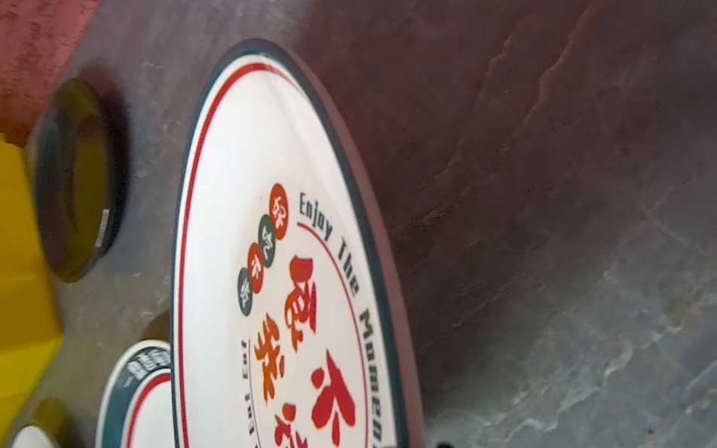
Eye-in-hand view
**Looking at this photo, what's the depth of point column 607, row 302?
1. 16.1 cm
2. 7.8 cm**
1

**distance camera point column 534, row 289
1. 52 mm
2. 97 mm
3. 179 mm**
3

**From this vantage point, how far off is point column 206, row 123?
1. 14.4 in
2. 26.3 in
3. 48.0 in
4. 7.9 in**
4

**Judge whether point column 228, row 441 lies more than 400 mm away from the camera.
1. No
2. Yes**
1

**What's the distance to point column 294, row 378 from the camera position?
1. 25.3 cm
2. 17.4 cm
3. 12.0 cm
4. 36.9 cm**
2

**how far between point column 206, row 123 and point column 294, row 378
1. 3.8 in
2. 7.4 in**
1

